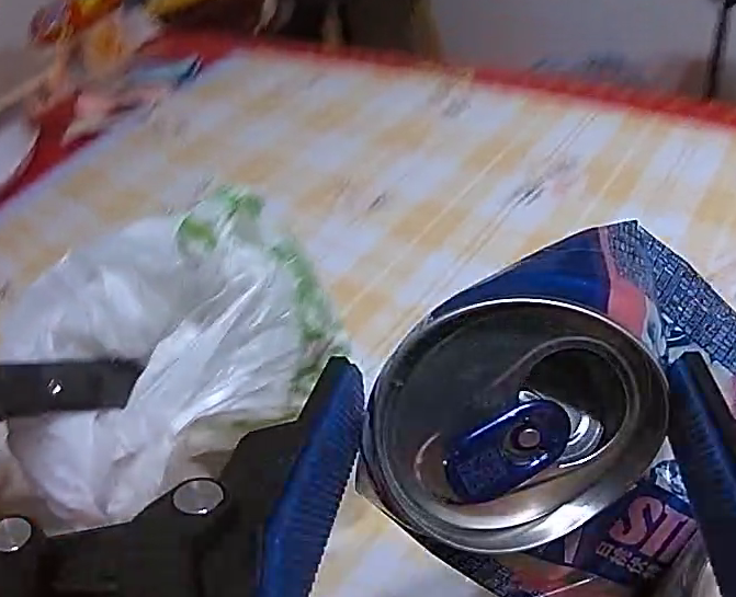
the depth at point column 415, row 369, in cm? Roughly 12.4 cm from the viewpoint.
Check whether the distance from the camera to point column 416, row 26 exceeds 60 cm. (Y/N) Y.
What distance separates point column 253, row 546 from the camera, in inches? 3.3 in.
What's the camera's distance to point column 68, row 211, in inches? About 27.2 in.
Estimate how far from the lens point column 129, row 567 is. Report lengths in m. It's about 0.075 m away.
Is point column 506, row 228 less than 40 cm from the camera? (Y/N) N.
